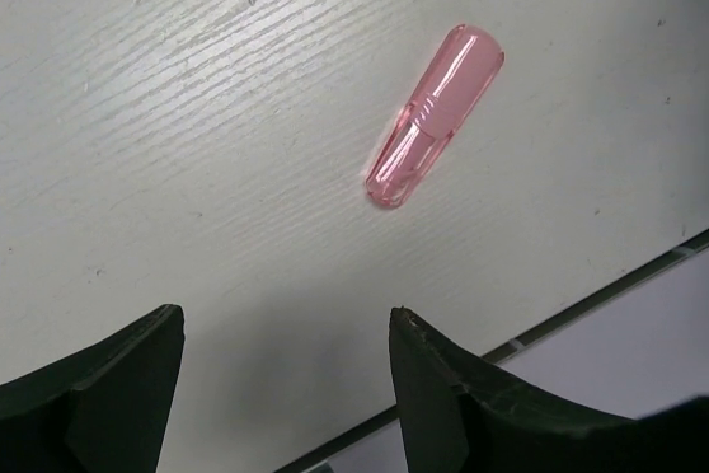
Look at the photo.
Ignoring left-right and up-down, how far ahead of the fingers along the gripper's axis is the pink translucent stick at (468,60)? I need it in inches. 5.0 in.
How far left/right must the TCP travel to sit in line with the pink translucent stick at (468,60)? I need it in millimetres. 78 mm to the right.
